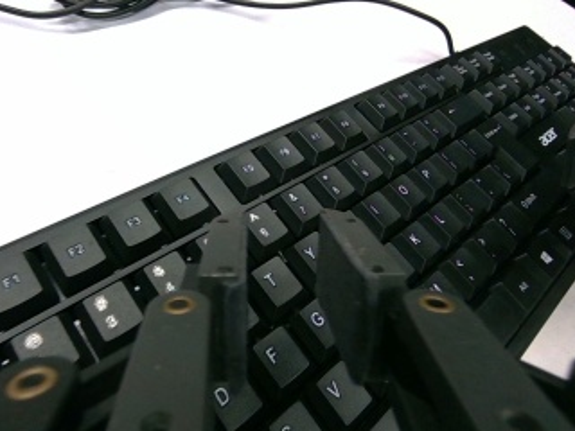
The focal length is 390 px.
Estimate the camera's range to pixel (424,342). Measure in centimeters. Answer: Estimated at 6 cm.
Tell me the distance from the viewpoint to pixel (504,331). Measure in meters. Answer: I'd estimate 0.15 m.
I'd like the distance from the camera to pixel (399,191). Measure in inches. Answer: Somewhere near 7 in.
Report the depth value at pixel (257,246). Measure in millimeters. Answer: Roughly 132 mm.
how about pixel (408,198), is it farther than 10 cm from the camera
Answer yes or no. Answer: Yes.
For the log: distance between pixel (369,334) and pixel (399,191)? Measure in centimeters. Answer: Looks like 10 cm.
